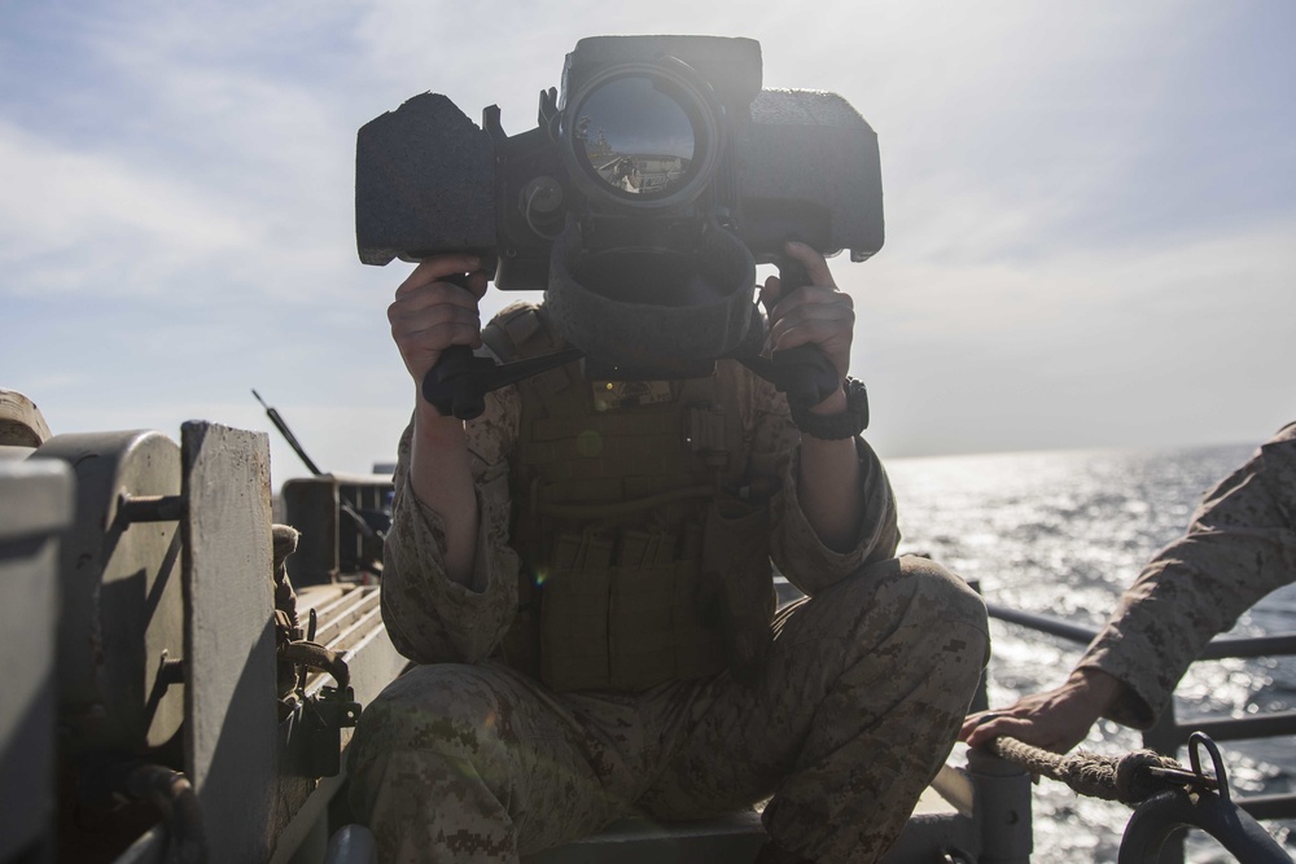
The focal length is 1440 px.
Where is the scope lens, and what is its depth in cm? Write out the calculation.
Location: (635, 137)
Endpoints: (589, 95), (683, 184)
Size in pixels = √((683 − 589)² + (184 − 95)²) = 129 px
Real size ≈ 11.6 cm
Depth = focal length × real size ÷ size in pixels = 1440 × 11.6 ÷ 129 = 129.5 cm
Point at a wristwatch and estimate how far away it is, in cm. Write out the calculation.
Location: (837, 420)
Endpoints: (797, 428), (867, 404)
Size in pixels = √((867 − 797)² + (428 − 404)²) = 74 px
Real size ≈ 7.7 cm
Depth = focal length × real size ÷ size in pixels = 1440 × 7.7 ÷ 74 = 149.8 cm
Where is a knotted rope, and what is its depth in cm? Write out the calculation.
Location: (1095, 771)
Endpoints: (986, 745), (1181, 784)
Size in pixels = √((1181 − 986)² + (784 − 745)²) = 199 px
Real size ≈ 19.9 cm
Depth = focal length × real size ÷ size in pixels = 1440 × 19.9 ÷ 199 = 144.0 cm
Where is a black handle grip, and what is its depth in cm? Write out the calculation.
Location: (802, 358)
Endpoints: (786, 254), (813, 404)
Size in pixels = √((813 − 786)² + (404 − 254)²) = 152 px
Real size ≈ 15.1 cm
Depth = focal length × real size ÷ size in pixels = 1440 × 15.1 ÷ 152 = 143.1 cm
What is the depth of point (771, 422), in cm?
167.5
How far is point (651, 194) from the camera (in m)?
1.285
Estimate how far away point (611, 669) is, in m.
1.595
